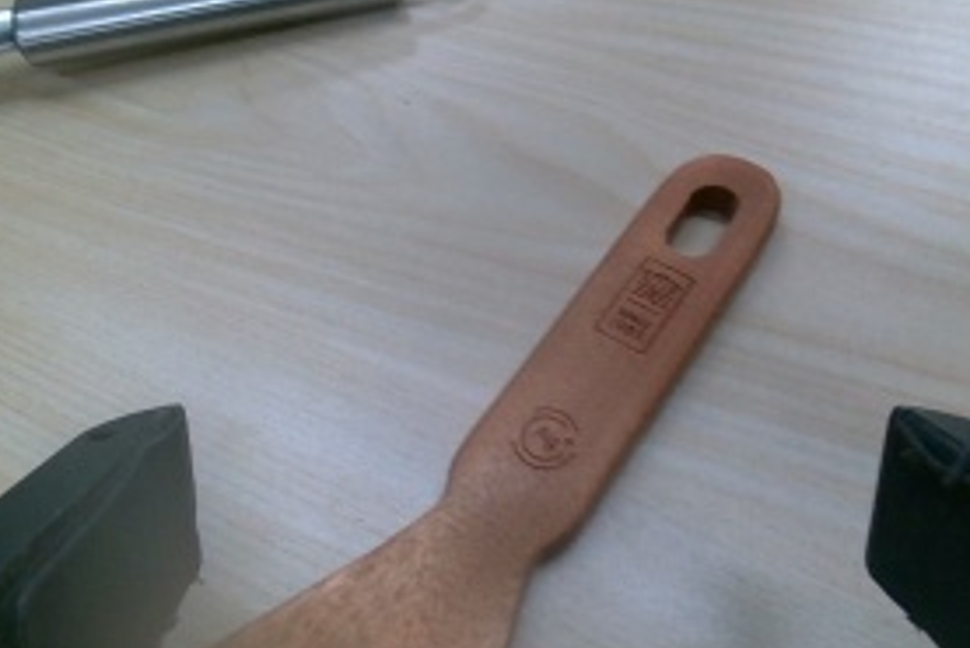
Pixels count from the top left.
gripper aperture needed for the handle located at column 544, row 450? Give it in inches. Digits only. 0.9
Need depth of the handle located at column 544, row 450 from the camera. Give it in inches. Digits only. 5.1
